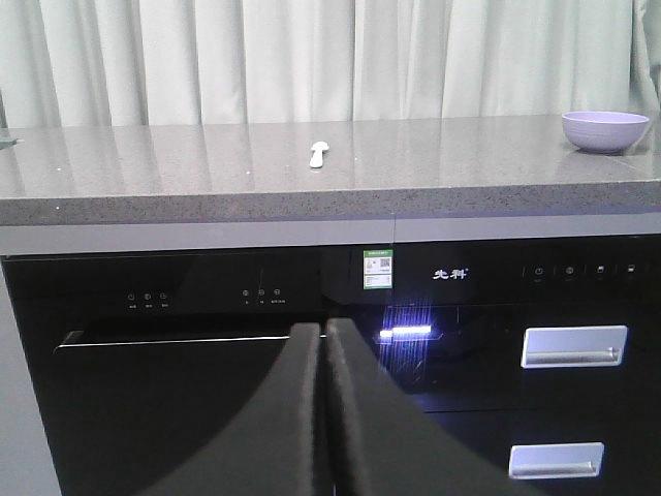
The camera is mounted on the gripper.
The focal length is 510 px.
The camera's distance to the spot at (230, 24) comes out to 1.26 m.
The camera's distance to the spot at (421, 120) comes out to 1.30 m.
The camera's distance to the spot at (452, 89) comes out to 1.30 m.
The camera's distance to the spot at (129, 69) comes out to 1.32 m.
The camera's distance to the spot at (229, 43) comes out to 1.27 m.
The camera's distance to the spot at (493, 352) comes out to 0.85 m.
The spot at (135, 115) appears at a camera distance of 1.35 m.
